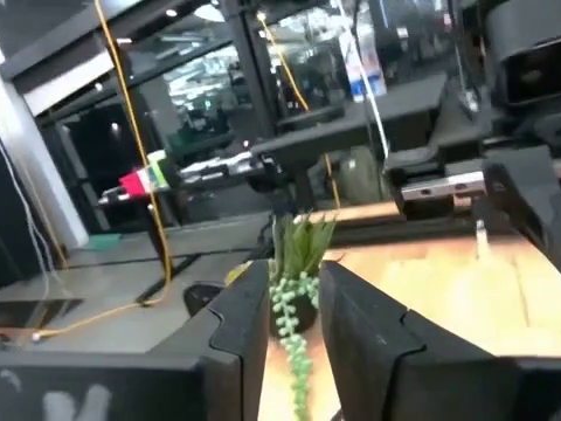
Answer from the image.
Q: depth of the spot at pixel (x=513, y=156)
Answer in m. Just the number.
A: 0.207
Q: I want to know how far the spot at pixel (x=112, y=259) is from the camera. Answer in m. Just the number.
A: 3.978
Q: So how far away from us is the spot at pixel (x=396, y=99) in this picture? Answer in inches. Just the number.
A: 39.3
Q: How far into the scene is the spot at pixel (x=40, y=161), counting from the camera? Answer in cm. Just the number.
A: 426.1
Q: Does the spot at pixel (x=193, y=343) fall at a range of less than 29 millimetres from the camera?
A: no
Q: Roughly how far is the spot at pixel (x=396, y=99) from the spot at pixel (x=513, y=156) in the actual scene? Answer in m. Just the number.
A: 0.850
